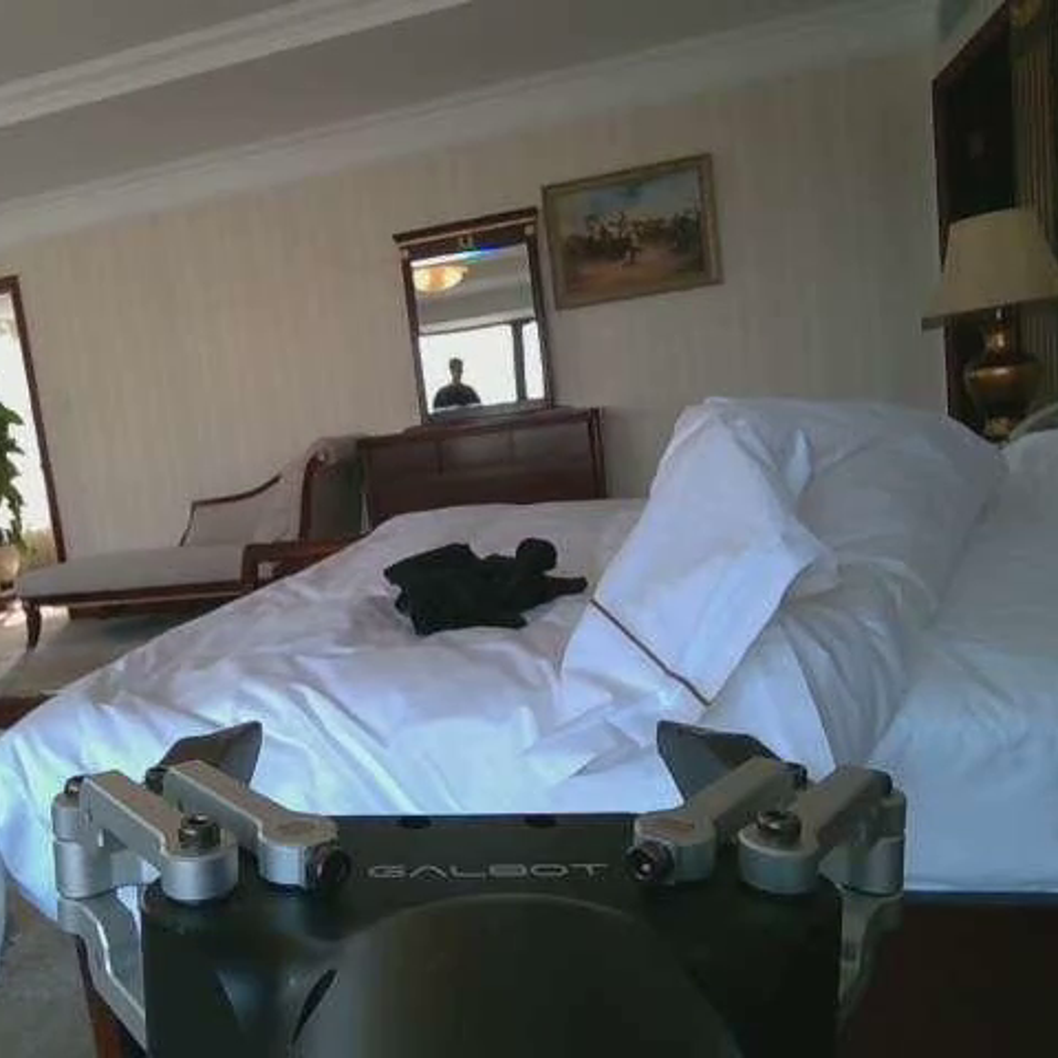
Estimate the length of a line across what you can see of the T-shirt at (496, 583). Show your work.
Real size ≈ 29.9 cm
Edge pixels: (396, 592), (585, 577)
Size in the image = √((585 − 396)² + (592 − 577)²) = 190 px
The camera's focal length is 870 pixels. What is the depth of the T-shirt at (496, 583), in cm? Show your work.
Depth = focal length × real size / size in the image = 870 × 29.9 / 190 = 136.9 cm
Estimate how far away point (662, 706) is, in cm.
80.9
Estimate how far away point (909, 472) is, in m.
1.203
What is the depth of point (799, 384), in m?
4.071
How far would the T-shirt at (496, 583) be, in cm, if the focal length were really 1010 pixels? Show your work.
Depth = focal length × real size / size in the image = 1010 × 29.9 / 190 = 158.9 cm
